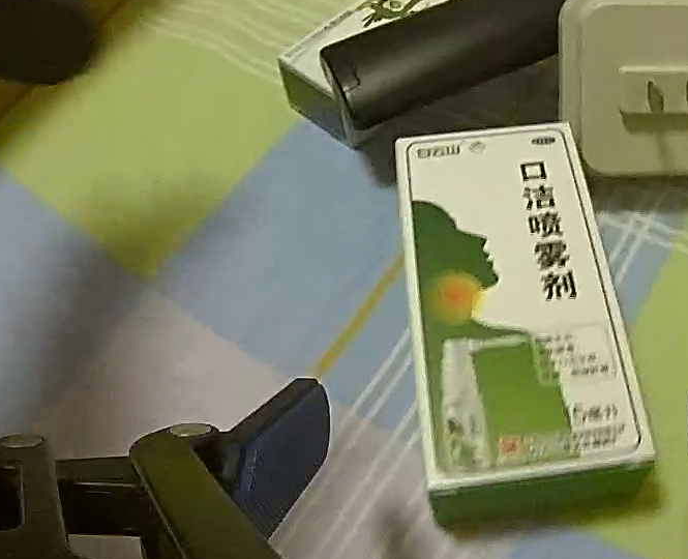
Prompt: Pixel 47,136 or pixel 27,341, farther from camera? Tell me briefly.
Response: Pixel 47,136, by depth.

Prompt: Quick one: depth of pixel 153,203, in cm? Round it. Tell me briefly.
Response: Approximately 28 centimeters.

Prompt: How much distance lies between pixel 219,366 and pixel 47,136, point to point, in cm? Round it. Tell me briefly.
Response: Just about 14 centimeters.

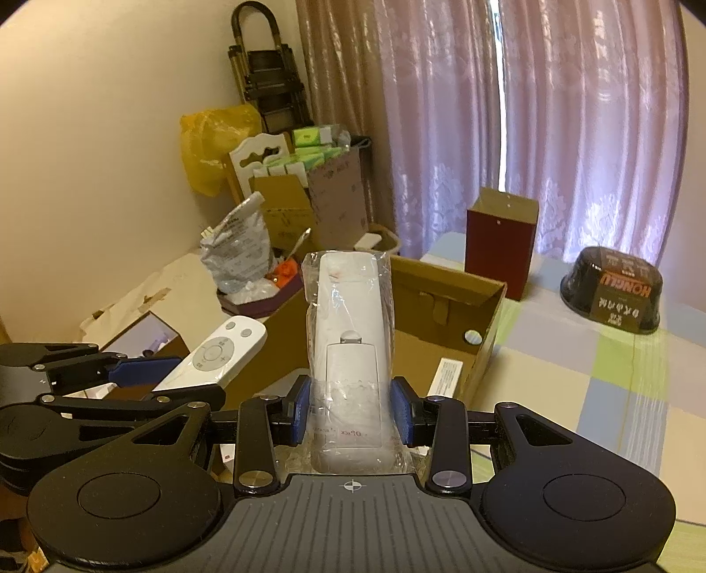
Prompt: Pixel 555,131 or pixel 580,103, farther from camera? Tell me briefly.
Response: Pixel 555,131, by depth.

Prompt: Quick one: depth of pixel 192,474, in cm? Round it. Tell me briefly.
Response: Approximately 5 centimeters.

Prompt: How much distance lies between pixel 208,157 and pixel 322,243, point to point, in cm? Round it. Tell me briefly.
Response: Just about 64 centimeters.

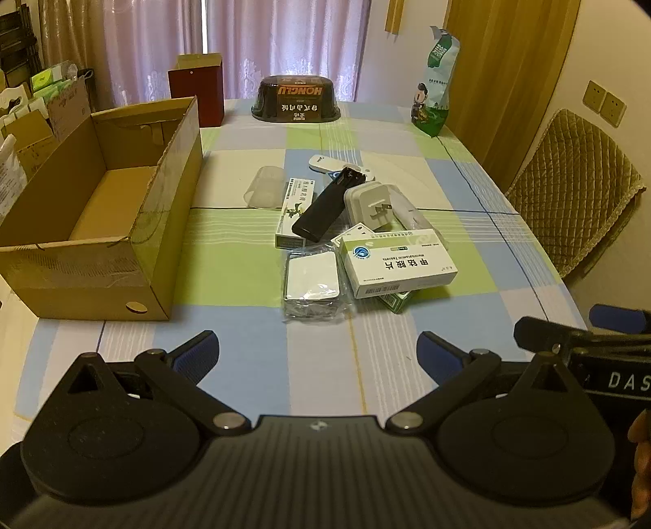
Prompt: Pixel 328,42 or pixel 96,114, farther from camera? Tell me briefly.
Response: Pixel 328,42, by depth.

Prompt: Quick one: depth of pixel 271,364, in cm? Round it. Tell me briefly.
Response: Approximately 29 centimeters.

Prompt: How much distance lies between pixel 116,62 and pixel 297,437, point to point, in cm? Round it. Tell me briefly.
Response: Just about 187 centimeters.

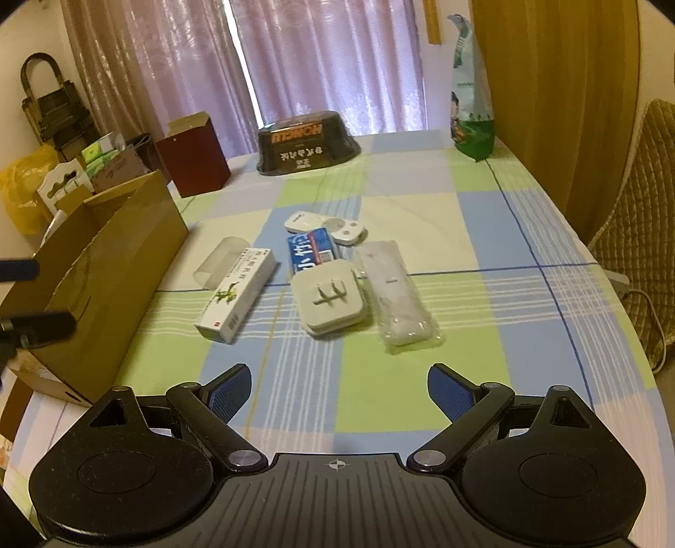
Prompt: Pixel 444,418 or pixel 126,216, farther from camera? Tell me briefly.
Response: Pixel 126,216, by depth.

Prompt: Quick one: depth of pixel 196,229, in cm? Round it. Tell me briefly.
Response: Approximately 51 centimeters.

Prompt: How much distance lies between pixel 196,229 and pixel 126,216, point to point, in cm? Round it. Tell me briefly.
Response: Just about 16 centimeters.

